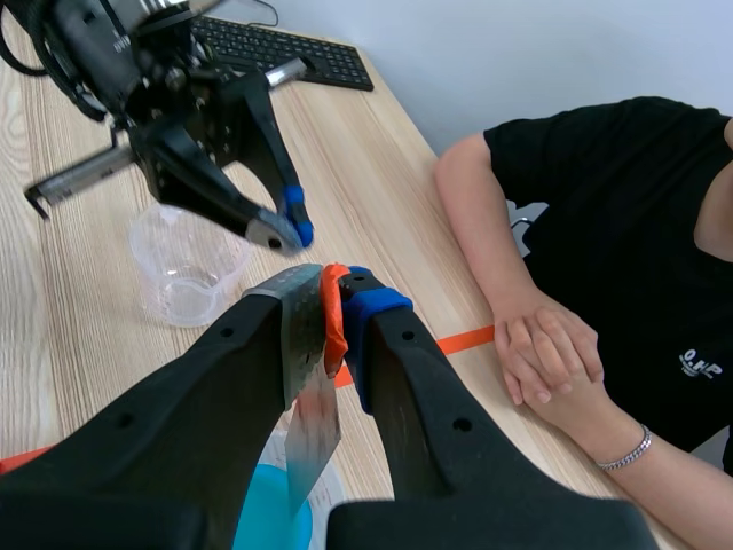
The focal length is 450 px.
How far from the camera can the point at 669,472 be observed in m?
0.47

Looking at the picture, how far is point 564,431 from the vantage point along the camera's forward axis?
1.664 feet

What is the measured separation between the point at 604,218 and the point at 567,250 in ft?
0.23

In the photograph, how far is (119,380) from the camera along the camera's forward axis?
1.173ft

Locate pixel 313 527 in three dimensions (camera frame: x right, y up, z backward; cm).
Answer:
(-4.6, -19.3, -33.5)

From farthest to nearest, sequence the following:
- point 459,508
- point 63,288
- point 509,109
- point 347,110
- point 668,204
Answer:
point 509,109 → point 347,110 → point 668,204 → point 63,288 → point 459,508

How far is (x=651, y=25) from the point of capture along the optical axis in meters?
0.69

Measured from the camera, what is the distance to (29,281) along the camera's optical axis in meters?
0.38

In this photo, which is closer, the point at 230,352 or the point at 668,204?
the point at 230,352

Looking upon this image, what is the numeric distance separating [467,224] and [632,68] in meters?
0.43

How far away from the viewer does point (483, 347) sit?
0.54m

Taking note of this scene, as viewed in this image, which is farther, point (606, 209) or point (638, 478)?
point (606, 209)

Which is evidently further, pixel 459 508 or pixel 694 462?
pixel 694 462

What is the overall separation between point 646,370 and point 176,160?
0.62 meters

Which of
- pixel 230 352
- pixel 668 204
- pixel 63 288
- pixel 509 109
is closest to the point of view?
pixel 230 352

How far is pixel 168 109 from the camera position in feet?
0.71

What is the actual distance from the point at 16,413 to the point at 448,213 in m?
0.53

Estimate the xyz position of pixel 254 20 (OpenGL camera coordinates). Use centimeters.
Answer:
(-23.4, 49.7, -87.4)

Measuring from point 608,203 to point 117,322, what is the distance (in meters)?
0.57

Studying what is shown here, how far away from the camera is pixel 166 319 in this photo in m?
0.40

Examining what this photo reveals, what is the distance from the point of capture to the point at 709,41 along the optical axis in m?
0.68

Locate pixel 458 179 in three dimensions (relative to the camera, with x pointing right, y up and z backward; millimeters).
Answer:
(123, 134, -647)

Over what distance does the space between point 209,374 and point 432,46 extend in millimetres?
894
